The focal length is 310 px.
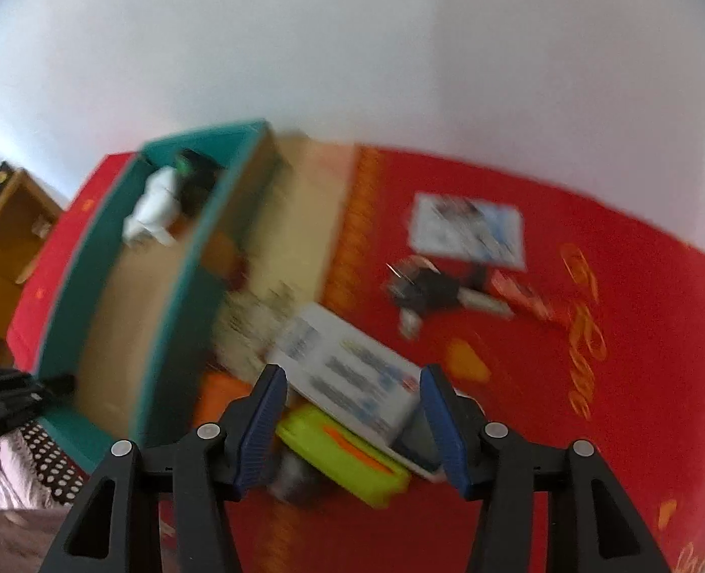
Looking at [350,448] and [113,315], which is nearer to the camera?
[350,448]

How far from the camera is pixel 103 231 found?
252 mm

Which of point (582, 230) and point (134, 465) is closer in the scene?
point (134, 465)

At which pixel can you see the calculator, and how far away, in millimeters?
(349, 371), 175 millimeters

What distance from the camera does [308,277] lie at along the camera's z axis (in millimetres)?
227

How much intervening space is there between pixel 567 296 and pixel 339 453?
0.613ft

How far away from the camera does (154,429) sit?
0.15m

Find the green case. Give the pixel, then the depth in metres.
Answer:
(344,452), 0.141 metres

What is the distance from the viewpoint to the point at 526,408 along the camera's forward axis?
16.3 centimetres

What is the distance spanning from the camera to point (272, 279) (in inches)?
9.07

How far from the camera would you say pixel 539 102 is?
176 millimetres

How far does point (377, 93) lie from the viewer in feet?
0.74

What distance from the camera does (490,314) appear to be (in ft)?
0.64

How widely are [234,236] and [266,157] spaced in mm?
83

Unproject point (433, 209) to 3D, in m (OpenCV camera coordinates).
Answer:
(0.064, -0.061, 0.237)

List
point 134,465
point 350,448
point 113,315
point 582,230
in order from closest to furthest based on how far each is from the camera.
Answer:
point 134,465 → point 350,448 → point 582,230 → point 113,315

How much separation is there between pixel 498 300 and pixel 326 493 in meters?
0.17

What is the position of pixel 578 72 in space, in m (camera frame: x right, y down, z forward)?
(0.160, -0.153, 0.138)

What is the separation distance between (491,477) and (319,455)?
0.10 meters
